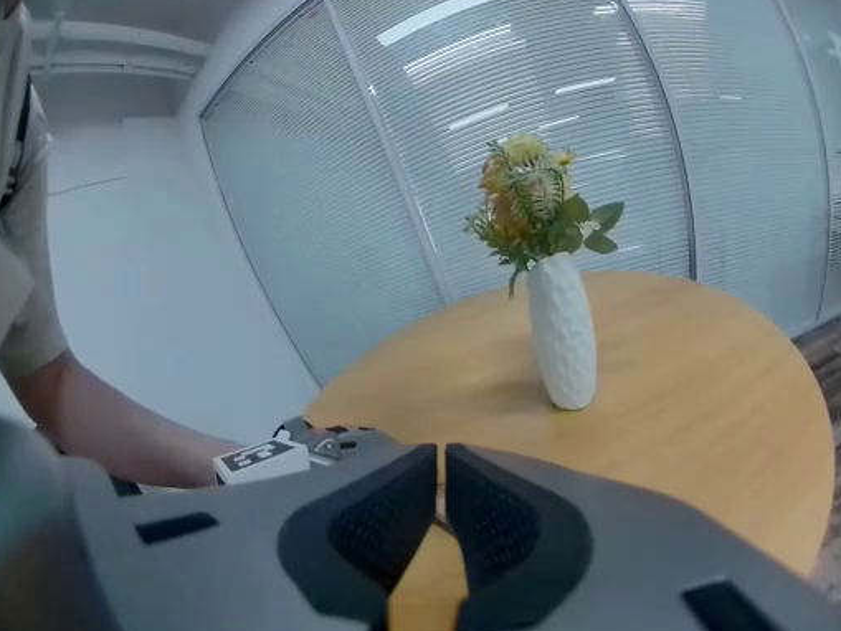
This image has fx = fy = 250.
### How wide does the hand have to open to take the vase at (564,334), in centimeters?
7.1 cm.

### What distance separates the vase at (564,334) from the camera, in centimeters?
25.7 cm.

